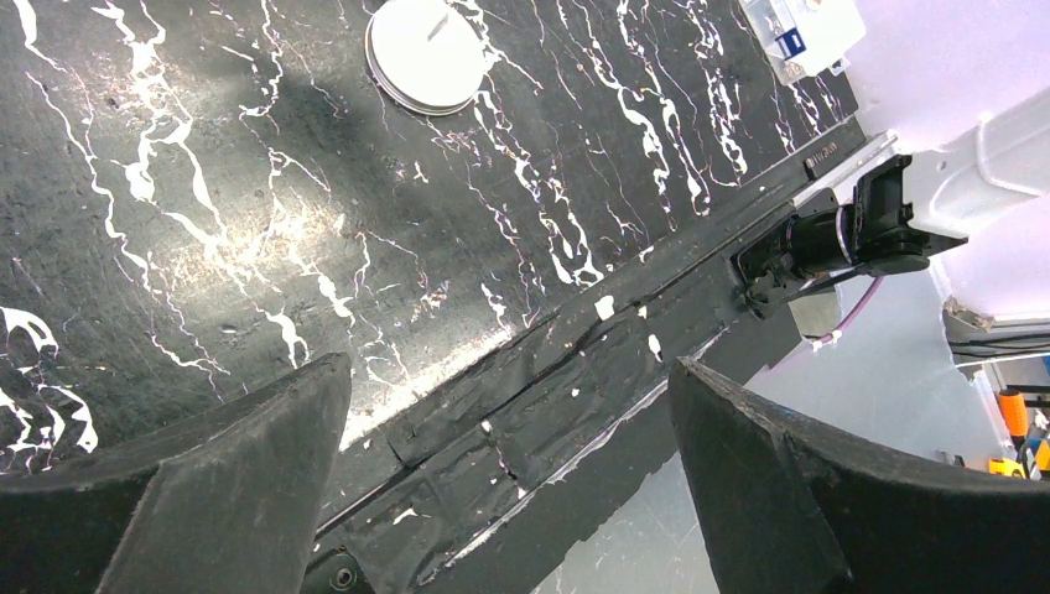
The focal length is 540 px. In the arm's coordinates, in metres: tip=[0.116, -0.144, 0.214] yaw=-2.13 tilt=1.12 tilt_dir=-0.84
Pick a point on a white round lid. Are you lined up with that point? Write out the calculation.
White round lid: at (425, 43)
Spot straight below the gripper: (340, 379)
Gap right in the picture ≈ 0.040 m
Gap up in the picture ≈ 0.229 m
Picture right, in the arm's axes = (cos(yaw), sin(yaw)) = (cos(-2.13), sin(-2.13)) = (-0.531, -0.848)
Picture up, in the arm's axes = (-sin(yaw), cos(yaw)) = (0.848, -0.531)
Move = gap right * picture right + gap up * picture up = 0.040 * (-0.531, -0.848) + 0.229 * (0.848, -0.531) = (0.173, -0.156) m
Target = tip + move = (0.116, -0.144) + (0.173, -0.156) = (0.289, -0.300) m
Length of the move = sqrt(0.173^2 + (-0.156)^2) = 0.233 m
Lined up (within 0.02 m)? 0.233 >= 0.02, so no
